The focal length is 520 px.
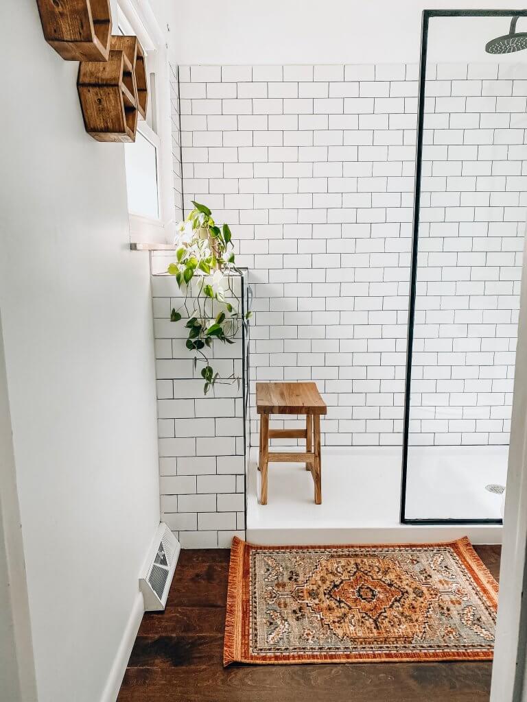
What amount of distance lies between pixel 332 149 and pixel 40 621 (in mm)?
2880

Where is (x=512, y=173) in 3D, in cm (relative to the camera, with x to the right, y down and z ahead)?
(106, -76, 224)

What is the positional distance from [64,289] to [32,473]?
0.44 m

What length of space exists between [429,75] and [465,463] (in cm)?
174

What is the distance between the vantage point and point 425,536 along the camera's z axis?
2.48 meters

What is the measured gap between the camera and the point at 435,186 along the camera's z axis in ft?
7.39

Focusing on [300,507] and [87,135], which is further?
[300,507]

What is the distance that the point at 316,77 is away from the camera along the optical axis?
3.10 meters

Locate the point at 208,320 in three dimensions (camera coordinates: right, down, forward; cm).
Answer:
(-24, -13, 228)

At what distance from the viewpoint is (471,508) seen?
98.9 inches

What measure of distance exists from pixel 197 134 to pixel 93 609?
8.65 feet

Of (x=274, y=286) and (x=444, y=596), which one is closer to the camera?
(x=444, y=596)

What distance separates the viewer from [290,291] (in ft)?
10.9

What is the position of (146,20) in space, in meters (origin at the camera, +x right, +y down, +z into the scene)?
(-0.52, -1.47, 2.33)

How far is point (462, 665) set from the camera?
1789 mm

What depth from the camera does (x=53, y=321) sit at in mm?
1179

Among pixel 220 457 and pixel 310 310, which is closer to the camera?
pixel 220 457

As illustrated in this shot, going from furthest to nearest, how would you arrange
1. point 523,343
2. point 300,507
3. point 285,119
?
point 285,119 > point 300,507 > point 523,343

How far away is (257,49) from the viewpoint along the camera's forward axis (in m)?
3.07

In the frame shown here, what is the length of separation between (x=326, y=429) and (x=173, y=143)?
6.55 ft

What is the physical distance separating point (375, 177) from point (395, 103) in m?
0.44

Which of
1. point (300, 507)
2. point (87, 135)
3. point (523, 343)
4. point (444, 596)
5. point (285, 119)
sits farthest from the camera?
point (285, 119)

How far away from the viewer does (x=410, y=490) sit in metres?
2.49
